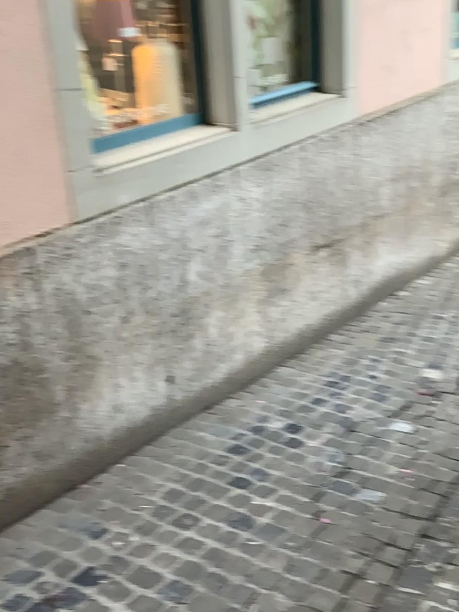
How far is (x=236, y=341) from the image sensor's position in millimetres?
3842

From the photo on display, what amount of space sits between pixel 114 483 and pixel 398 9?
124 inches

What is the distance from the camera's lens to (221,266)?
366cm

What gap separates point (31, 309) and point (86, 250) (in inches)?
12.5

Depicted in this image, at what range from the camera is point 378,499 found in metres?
3.10

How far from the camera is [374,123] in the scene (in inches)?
185

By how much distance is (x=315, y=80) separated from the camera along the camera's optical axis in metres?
4.56

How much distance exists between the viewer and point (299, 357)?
14.2ft

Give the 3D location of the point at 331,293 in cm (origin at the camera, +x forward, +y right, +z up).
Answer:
(452, 55, 7)

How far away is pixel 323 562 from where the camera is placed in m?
2.72

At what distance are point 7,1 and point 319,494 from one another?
77.9 inches

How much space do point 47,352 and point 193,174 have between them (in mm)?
1007

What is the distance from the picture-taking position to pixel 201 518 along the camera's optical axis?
9.74 feet

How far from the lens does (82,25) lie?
3210 millimetres

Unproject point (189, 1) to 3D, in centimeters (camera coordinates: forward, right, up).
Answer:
(368, -17, 130)

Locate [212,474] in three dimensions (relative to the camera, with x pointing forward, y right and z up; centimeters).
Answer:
(327, -6, -66)

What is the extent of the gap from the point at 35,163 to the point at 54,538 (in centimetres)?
124
